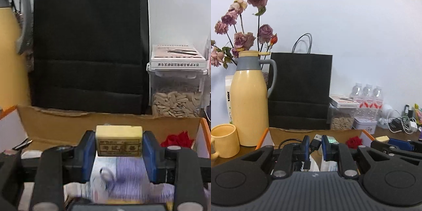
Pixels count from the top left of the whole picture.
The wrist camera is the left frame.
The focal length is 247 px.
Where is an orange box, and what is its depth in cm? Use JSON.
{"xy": [205, 135], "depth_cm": 31.2}
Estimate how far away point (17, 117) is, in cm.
41.9
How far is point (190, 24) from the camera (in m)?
0.550
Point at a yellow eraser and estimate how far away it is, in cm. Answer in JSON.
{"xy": [119, 140], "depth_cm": 13.6}
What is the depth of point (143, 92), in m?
0.502
